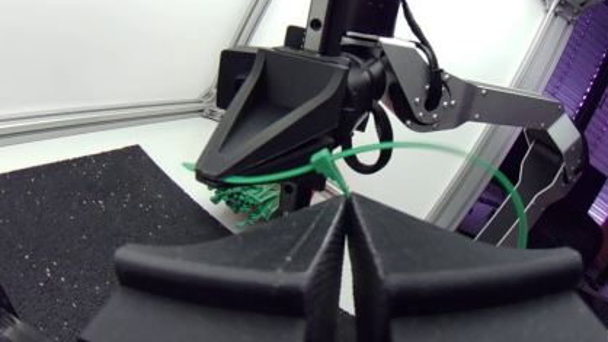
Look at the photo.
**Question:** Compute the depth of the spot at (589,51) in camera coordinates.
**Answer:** Approximately 170.6 centimetres.

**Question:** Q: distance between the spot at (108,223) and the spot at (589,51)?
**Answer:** Approximately 294.3 centimetres.

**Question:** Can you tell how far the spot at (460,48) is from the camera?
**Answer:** Approximately 69.1 centimetres.

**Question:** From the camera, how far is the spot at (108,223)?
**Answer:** Approximately 43.2 centimetres.

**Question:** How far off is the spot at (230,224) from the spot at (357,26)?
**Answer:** Approximately 46.7 centimetres.

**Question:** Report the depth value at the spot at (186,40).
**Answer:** Approximately 74.4 centimetres.

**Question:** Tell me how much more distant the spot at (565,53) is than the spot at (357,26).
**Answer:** Approximately 160.4 centimetres.

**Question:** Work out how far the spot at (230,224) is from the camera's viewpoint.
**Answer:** Approximately 59.5 centimetres.

